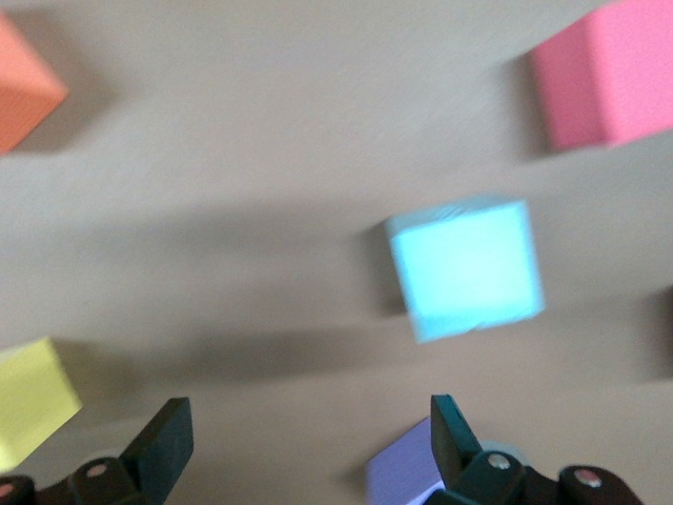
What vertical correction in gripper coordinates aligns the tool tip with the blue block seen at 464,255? up: 5.5 cm
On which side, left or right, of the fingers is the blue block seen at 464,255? right
